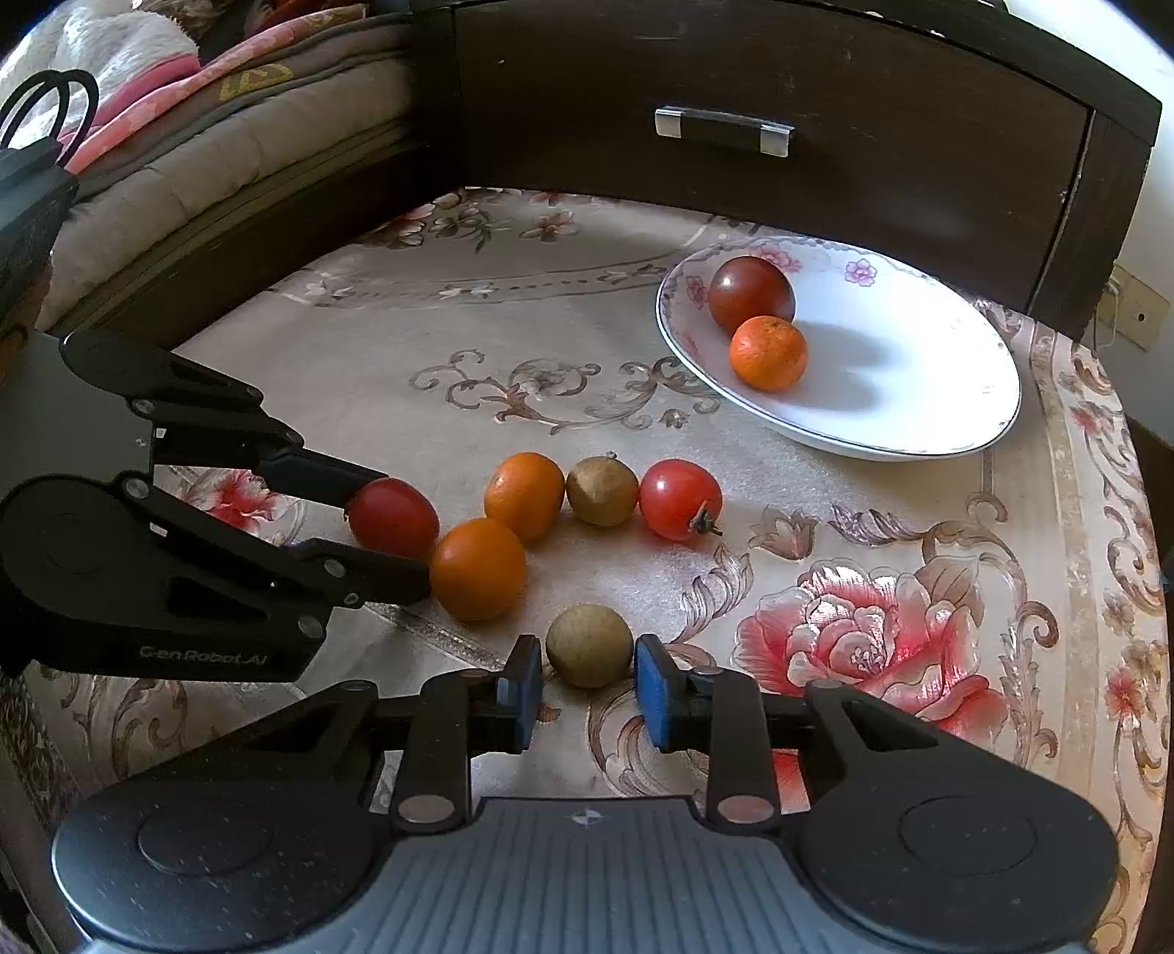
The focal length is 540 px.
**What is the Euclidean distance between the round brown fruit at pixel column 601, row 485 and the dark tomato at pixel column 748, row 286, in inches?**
Approx. 5.0 in

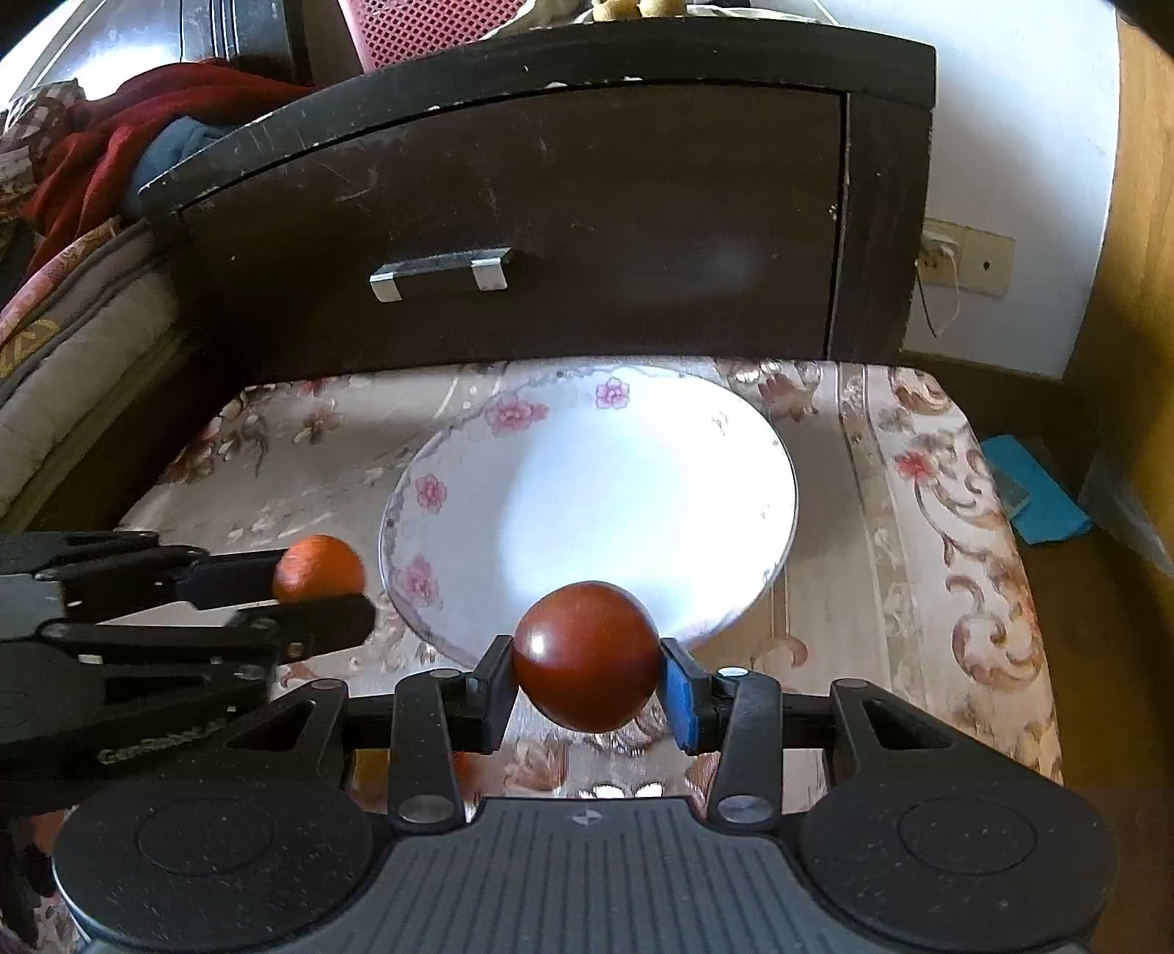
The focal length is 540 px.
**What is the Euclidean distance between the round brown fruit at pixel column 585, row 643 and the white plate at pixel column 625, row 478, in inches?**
Approx. 6.1 in

